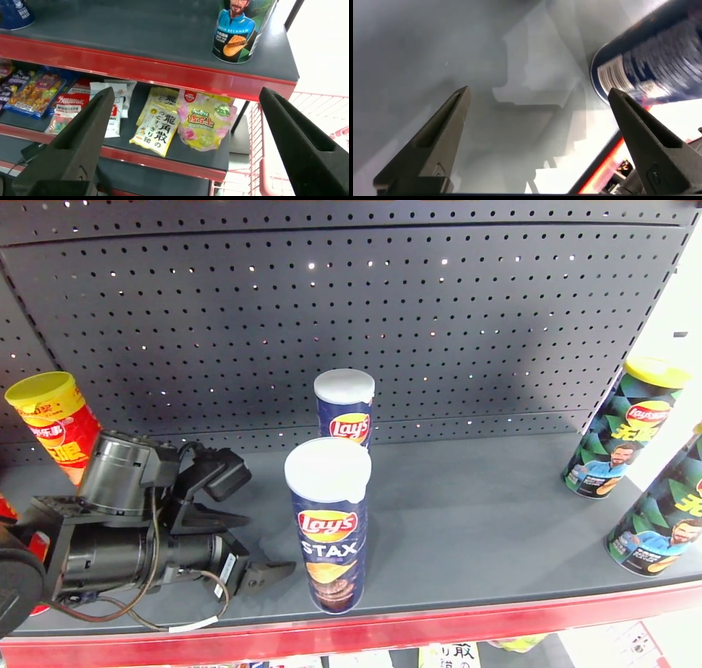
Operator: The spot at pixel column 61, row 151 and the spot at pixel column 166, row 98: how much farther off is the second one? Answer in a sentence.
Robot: My estimate is 27.3 inches.
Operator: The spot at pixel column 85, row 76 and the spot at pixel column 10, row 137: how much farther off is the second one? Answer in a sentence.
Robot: My estimate is 8.5 inches.
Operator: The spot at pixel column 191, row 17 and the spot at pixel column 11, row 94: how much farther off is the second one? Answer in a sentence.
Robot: My estimate is 14.5 inches.
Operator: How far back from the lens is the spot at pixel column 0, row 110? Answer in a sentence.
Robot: It's about 28.5 inches away.
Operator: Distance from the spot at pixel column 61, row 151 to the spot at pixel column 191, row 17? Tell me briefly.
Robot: Estimated: 14.8 inches.
